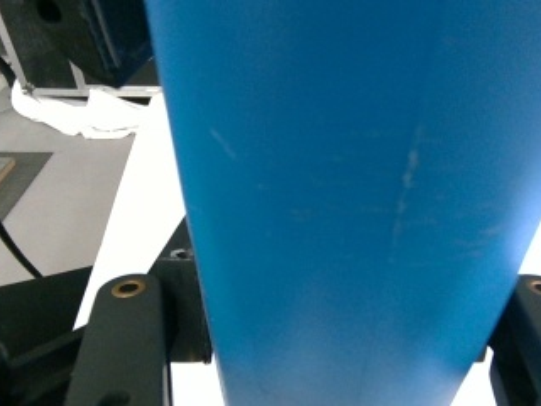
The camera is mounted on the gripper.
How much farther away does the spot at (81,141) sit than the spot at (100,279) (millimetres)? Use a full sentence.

Along the optical axis, the spot at (81,141) is offset behind the spot at (100,279) by 1454 mm.

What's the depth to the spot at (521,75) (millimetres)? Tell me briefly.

The scene depth at the spot at (521,75) is 36 mm.

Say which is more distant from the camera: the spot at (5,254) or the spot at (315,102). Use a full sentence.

Given the spot at (5,254) and the spot at (315,102), the farther one from the lens is the spot at (5,254).

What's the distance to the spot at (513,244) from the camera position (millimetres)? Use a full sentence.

The spot at (513,244) appears at a camera distance of 52 mm.

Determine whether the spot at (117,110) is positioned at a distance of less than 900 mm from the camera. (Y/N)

N

